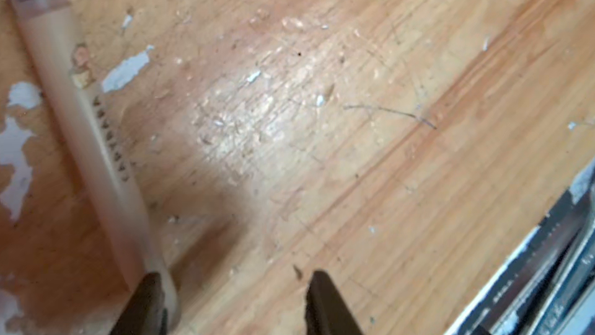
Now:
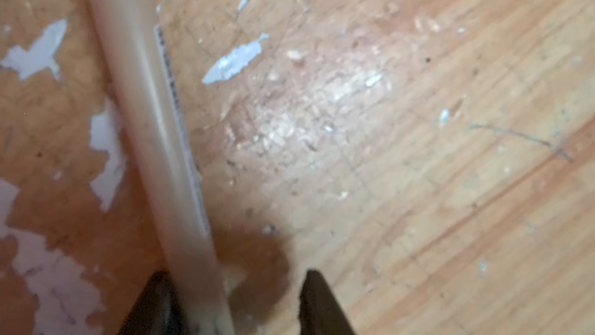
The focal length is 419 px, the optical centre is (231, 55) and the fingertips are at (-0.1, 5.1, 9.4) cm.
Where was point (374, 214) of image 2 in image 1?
[268, 194]
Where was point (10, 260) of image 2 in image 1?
out of view
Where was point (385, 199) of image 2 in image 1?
[277, 179]
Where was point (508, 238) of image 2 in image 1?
[390, 201]
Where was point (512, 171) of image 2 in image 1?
[385, 142]
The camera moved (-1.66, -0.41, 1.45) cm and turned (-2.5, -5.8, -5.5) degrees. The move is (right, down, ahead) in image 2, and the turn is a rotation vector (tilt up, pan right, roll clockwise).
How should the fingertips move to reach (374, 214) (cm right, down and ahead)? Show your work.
Same point in image 1: (268, 194)
Lens distortion: small
Corrected for the turn = (268, 194) rotated by (2.5, 5.8, 5.5) degrees = (298, 181)
Shift in x = 298 - 374 = -76 px
Pixels from centre = 298 - 231 = 67 px
Depth = (focal length * move right - pixels from centre * move ahead) / shift = (419 * (-1.66) - 67 * 1.45) / (-76) = (-695.54 - 97.15) / (-76) = -792.69 / (-76) = 10.4 cm
Right of the camera ≈ 3.5 cm
Down from the camera ≈ 3.7 cm
From the fingertips = (right, down, depth) - fingertips = (3.5, 3.7, 10.4) - (-0.1, 5.1, 9.4) = (3.6, -1.4, 1.0) cm
If I closed now, would that point be between the fingertips? maybe
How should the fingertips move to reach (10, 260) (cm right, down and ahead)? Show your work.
Same point in image 1: out of view, so can't triangulate
Depth ≈ 8.9 cm
Right of the camera ≈ -4.7 cm
Down from the camera ≈ 4.1 cm
From the fingertips = (right, down, depth) - fingertips = (-4.7, 4.1, 8.9) - (-0.1, 5.1, 9.4) = (-4.6, -1.0, -0.5) cm
If I closed now, would that point be between the fingertips? maybe
